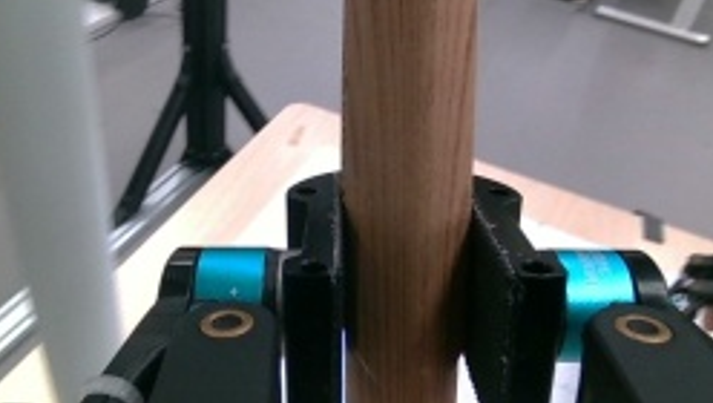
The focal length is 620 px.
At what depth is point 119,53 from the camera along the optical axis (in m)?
2.06

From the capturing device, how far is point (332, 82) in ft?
7.01

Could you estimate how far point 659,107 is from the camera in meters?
2.36

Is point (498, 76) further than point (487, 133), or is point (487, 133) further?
point (498, 76)

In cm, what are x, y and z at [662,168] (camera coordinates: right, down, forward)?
(98.6, -10.7, 203.1)

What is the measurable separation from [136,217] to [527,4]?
2306 millimetres

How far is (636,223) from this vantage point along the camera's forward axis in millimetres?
714

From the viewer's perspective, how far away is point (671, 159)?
208.3 cm

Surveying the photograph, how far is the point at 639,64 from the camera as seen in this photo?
8.743 ft

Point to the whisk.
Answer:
[409,139]

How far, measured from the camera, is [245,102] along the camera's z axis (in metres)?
1.50

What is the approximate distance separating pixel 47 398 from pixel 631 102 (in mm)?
2363

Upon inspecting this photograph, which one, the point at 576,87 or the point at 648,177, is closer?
the point at 648,177

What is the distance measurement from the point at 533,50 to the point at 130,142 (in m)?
1.70

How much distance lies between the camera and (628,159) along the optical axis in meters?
2.04

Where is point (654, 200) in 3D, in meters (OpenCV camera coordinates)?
(0.884, -0.005, 1.875)

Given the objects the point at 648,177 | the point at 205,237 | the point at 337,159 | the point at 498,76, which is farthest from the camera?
the point at 498,76

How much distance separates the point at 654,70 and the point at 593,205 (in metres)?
2.21
